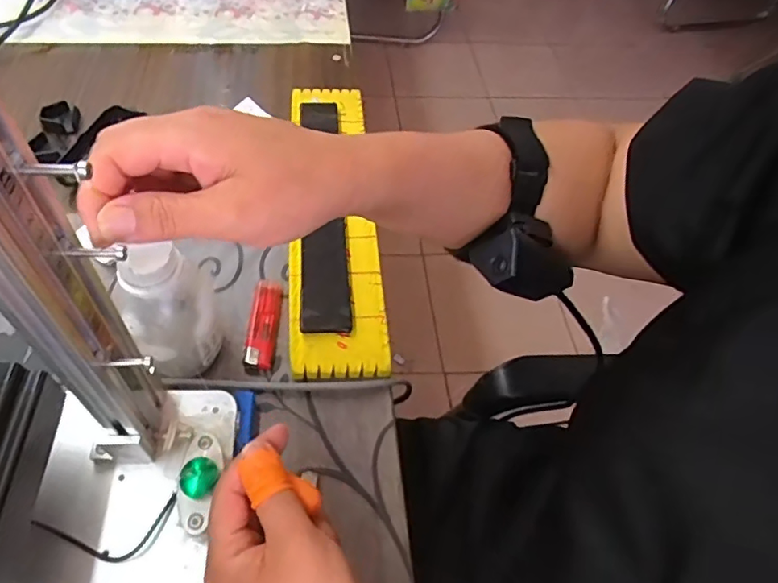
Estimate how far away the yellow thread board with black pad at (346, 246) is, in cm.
52.5
